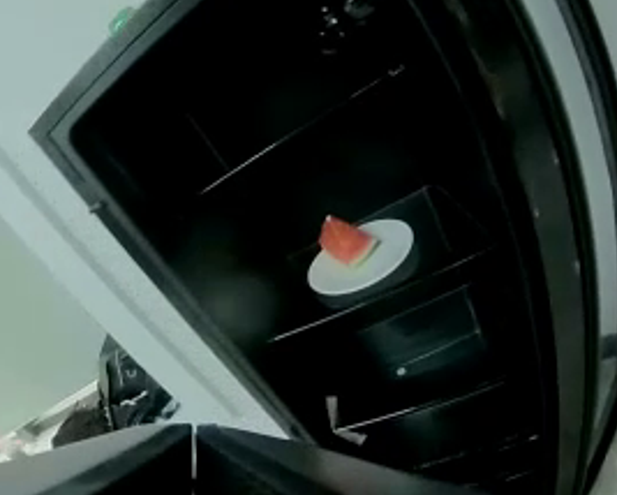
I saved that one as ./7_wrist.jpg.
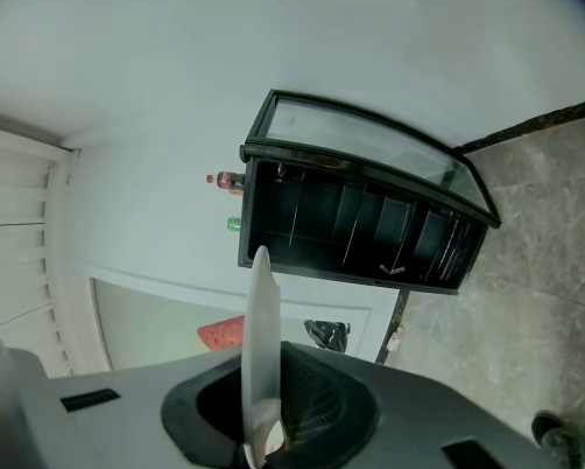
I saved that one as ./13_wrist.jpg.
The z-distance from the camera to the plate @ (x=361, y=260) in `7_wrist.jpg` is 50.2 cm.
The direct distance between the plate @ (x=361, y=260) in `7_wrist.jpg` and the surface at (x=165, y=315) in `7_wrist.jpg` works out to 51.0 cm.
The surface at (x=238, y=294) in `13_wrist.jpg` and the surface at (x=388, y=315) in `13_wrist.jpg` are 99.3 cm apart.
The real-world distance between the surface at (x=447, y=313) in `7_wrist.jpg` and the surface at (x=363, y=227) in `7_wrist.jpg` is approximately 36.2 cm.
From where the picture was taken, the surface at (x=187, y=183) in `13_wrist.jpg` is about 86.5 cm away.
